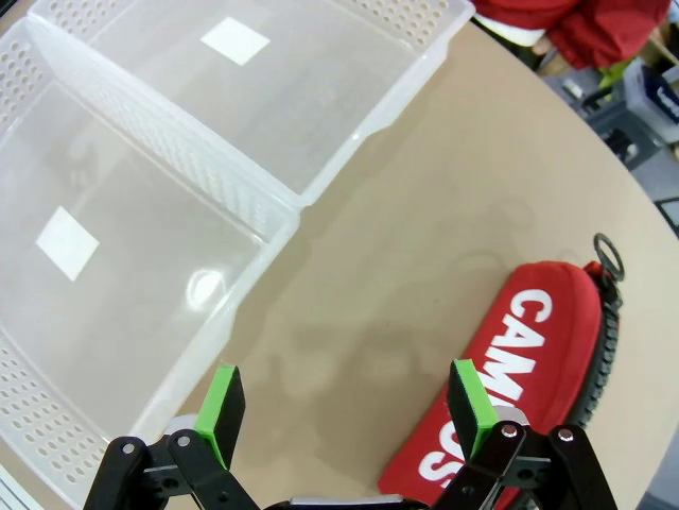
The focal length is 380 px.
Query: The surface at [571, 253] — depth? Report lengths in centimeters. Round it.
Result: 30
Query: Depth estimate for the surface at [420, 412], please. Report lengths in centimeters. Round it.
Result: 26
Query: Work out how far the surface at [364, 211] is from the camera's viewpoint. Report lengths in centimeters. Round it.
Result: 27
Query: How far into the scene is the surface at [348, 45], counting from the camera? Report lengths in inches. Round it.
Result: 11
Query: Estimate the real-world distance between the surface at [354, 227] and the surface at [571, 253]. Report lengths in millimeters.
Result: 197
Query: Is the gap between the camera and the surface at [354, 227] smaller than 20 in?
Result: Yes.
